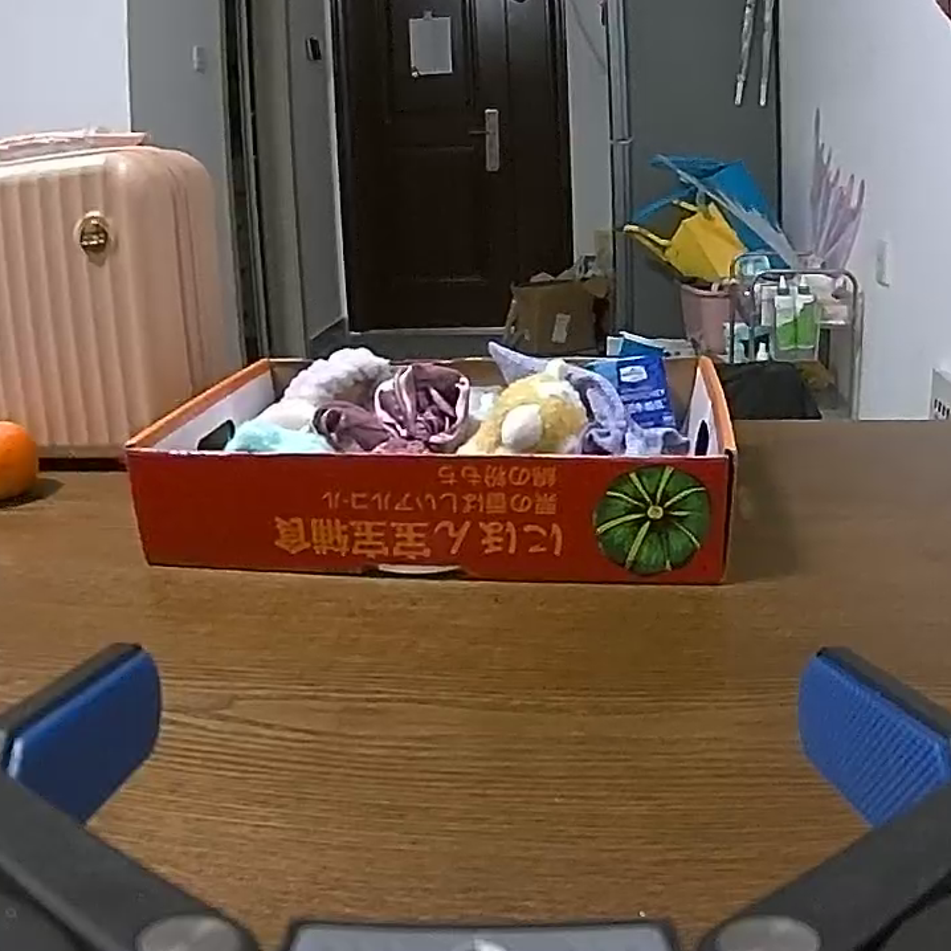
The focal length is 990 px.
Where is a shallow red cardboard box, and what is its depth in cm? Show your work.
Position in the image: (506, 515)
Endpoints: (129, 471), (733, 471)
Size in pixels = 733 - 129 = 604 px
Actual size ~ 32.0 cm
Depth = focal length * actual size / size in pixels = 990 * 32.0 / 604 = 52.5 cm
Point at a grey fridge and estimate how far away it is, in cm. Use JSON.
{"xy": [668, 31], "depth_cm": 294.1}
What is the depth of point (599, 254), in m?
4.88
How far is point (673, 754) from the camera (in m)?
0.35
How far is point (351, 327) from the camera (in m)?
5.14
